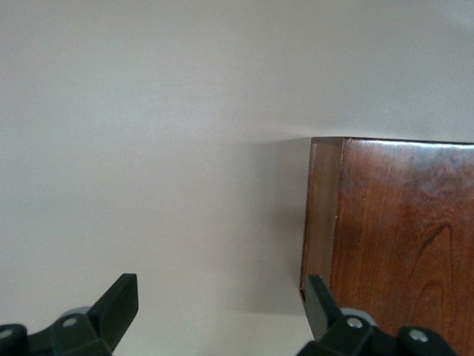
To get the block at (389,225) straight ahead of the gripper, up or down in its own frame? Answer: down
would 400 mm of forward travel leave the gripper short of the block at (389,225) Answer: No.
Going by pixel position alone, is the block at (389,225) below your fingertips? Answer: No.
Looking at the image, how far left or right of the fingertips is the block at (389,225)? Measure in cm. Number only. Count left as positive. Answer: -22
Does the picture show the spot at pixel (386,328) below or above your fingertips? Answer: Below.
